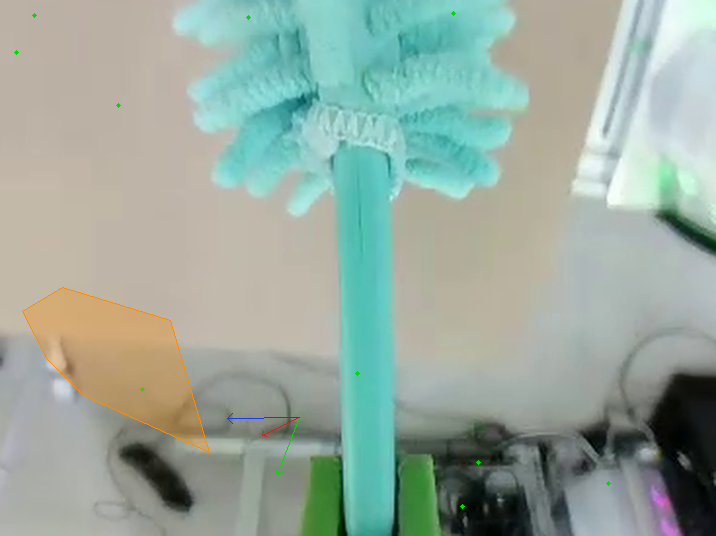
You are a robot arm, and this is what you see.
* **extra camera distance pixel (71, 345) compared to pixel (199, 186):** 136 cm.
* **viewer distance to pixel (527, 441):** 202 cm.
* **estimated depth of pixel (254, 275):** 53 cm.
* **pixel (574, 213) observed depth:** 151 cm.
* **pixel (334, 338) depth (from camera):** 57 cm.
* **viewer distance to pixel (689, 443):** 171 cm.
